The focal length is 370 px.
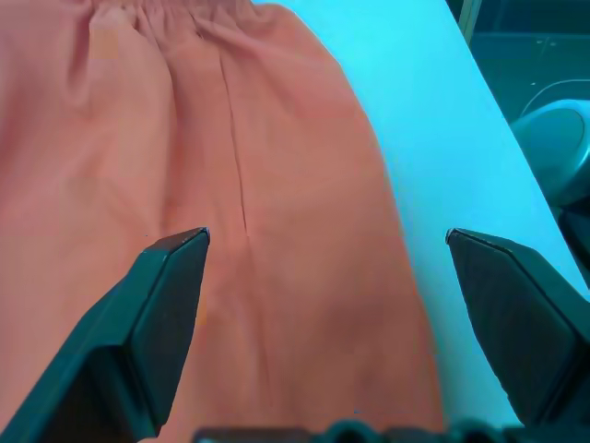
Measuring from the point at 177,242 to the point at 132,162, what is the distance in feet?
0.321

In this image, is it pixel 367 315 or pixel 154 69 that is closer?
pixel 367 315

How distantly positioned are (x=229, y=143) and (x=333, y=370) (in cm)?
11.2

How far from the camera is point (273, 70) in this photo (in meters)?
0.199

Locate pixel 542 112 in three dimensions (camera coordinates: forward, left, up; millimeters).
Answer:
(324, -224, 99)

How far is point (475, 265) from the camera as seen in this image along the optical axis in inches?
3.58

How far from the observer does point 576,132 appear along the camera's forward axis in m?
0.279

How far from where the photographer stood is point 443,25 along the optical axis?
23.6 centimetres

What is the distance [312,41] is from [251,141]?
8.4 centimetres

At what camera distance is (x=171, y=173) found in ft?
0.544

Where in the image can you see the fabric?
(139, 138)

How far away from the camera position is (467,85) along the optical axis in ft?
0.680

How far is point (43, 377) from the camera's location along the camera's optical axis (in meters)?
0.054

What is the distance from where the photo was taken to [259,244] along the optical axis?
145 millimetres

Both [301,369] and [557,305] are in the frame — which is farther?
[301,369]

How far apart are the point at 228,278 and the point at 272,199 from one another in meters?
0.039

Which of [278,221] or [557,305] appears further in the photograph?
[278,221]

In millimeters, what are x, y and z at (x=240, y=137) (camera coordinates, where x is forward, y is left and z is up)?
(176, 27, 40)
